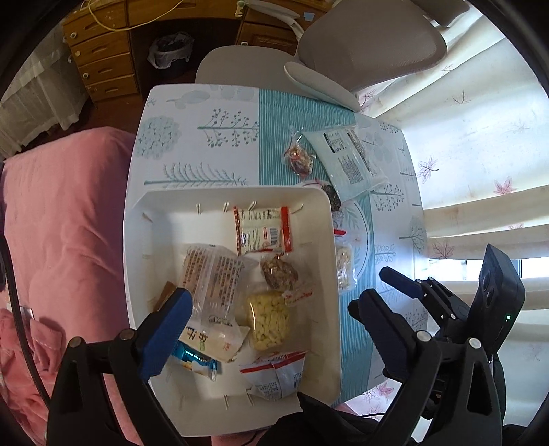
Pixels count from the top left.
I'd like the distance from the camera to the yellow puff pack near (269, 319). Measure in inches. Return JSON. Answer: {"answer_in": 10.8}
Is the spot at (437, 284) nearer the camera than the red-edged white packet near (263, 230) is? Return JSON. Answer: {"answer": true}
Could you figure out which of the spot at (381, 260) and the spot at (381, 134) is farther away? Return JSON. Answer: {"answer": "spot at (381, 134)"}
How far does the white bin near (165, 220) sit from the spot at (427, 147) in inches? Return JSON. Answer: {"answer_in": 25.1}
Is the red-and-white pouch near (276, 374) out past 5 inches from the camera? Return JSON. Answer: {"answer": true}
Distance to the spot at (343, 392) exceeds distance to the dark nut pack near (280, 273) by how much in inches? Return JSON. Answer: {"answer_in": 1.8}
Camera-to-spot at (309, 217) range in inches? Return JSON. Answer: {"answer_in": 11.8}
